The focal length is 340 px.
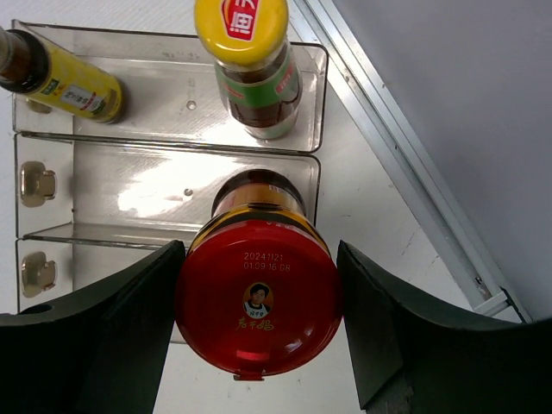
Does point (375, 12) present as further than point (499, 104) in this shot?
Yes

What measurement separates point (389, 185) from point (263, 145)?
12.2 cm

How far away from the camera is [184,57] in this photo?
0.984 feet

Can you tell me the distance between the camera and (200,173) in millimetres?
313

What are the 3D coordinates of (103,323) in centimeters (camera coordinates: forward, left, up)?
(7.9, 4.1, -2.6)

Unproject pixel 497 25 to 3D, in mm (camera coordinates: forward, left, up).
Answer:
(188, -124, 105)

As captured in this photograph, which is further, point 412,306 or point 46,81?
point 46,81

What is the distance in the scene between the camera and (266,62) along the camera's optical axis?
12.4cm

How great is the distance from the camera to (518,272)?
315mm

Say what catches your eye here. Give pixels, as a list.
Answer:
- clear stepped plastic rack [165,146]
- dark red-lidded glass jar [257,315]

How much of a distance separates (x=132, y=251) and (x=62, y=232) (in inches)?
2.44

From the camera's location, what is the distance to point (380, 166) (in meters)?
0.310

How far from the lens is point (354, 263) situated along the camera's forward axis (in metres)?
0.121

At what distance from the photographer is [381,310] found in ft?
0.298

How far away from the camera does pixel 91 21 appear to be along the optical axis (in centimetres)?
29.8

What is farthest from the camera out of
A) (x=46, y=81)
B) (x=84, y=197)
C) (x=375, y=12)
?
(x=84, y=197)

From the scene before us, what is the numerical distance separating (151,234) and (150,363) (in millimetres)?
228

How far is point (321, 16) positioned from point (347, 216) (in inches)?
7.32
